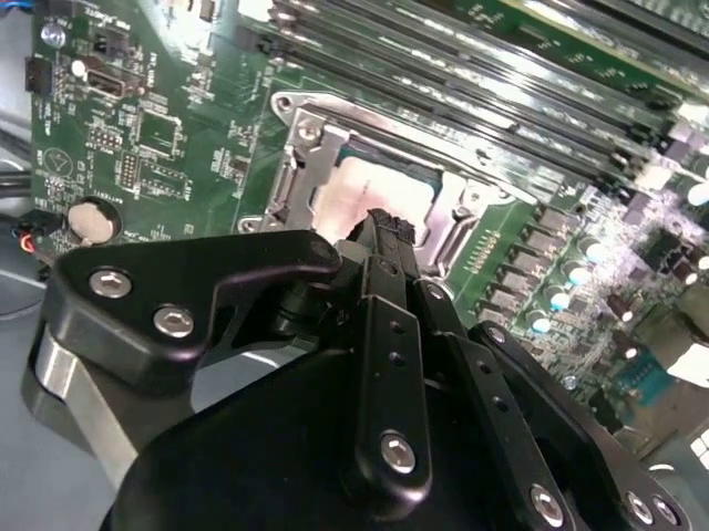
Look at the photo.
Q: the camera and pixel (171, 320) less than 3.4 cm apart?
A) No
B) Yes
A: A
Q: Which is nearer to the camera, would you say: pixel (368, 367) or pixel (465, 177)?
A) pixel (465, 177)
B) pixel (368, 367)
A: B
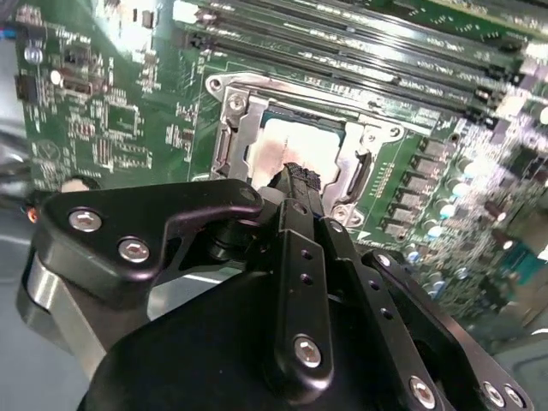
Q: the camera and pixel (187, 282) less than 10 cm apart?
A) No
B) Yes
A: A
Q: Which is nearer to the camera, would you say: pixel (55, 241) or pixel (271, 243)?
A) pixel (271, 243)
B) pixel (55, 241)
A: B
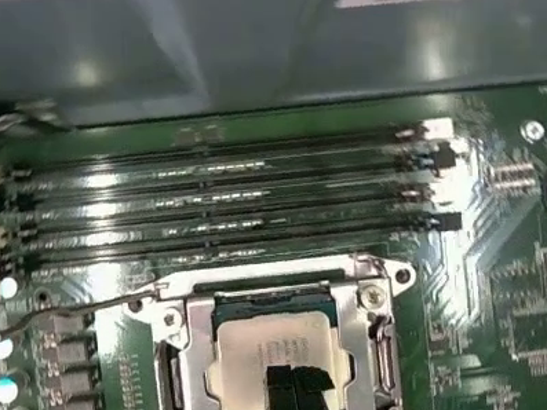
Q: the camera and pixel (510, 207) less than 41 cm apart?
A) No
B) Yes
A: B
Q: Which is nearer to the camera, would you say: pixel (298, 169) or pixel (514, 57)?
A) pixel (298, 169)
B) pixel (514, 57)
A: B
